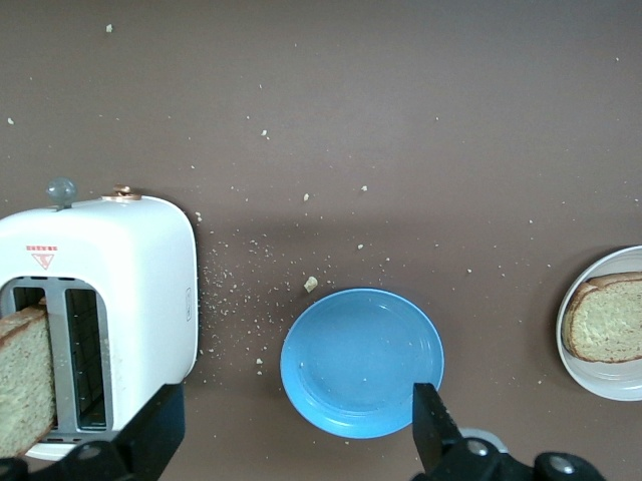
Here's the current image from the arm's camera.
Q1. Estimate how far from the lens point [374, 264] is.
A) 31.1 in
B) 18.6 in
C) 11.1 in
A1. B

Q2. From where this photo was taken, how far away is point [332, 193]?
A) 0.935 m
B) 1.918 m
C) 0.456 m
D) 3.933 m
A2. C

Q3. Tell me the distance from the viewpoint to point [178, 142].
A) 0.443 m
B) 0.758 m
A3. A

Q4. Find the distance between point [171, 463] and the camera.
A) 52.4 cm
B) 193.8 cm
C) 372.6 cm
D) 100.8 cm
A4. A

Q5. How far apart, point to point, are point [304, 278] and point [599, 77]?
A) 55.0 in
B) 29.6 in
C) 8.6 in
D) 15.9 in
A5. D

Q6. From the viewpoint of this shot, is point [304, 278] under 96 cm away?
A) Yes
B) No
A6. A

